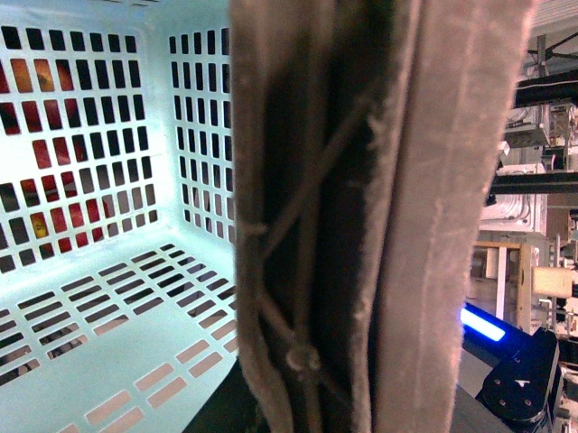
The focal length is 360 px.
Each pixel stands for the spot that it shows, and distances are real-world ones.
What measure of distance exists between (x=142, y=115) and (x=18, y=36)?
0.091 meters

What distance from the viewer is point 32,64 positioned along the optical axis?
24.0cm

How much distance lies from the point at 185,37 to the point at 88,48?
0.072 meters

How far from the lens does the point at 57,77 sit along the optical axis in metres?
0.249

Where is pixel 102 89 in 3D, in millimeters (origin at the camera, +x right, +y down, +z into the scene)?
(-142, -101, 273)

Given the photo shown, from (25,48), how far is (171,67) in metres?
0.098

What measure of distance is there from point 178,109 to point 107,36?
72 millimetres

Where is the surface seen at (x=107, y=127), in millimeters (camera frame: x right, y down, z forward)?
(-138, -71, 272)

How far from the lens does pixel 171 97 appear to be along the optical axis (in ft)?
0.990

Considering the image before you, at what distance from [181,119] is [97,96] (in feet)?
0.206

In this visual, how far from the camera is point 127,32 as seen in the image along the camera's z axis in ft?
0.927

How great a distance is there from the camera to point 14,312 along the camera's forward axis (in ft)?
0.616

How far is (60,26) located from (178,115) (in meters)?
0.097

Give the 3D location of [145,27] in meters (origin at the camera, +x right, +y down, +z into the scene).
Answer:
(-0.112, -0.152, 0.280)

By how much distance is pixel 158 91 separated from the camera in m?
0.301

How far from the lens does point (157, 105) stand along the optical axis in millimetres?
303

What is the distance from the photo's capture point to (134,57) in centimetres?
28.9

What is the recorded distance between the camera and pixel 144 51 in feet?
0.956
